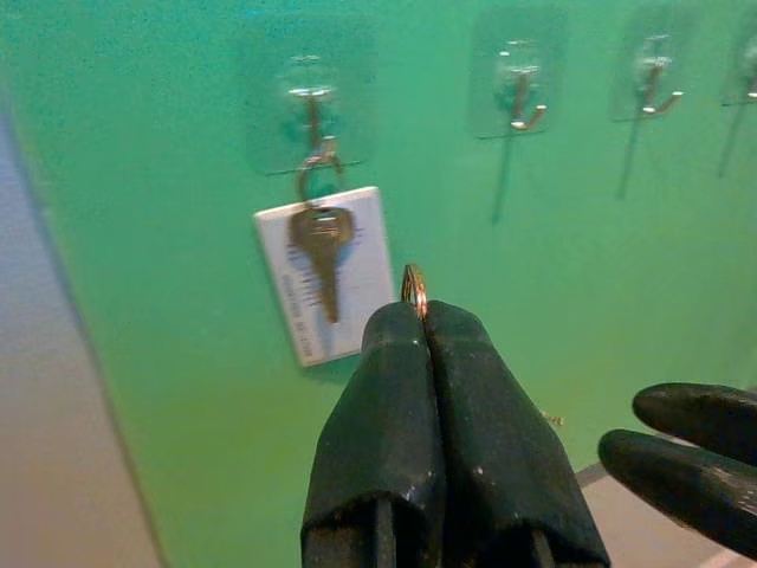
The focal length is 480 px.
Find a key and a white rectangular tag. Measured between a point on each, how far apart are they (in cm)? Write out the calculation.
Key: pixel (322, 231), depth: about 20.1 cm
White rectangular tag: pixel (363, 272), depth: about 21.8 cm
Offset across the image: about 2.4 cm
Depth offset = 21.8 - 20.1 = 1.7 cm
Distance = sqrt(offset across the image^2 + depth offset^2) = sqrt(2.4^2 + 1.7^2) = 2.9 cm
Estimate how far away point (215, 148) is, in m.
0.177
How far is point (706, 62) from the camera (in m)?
0.268
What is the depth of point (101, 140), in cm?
16.1
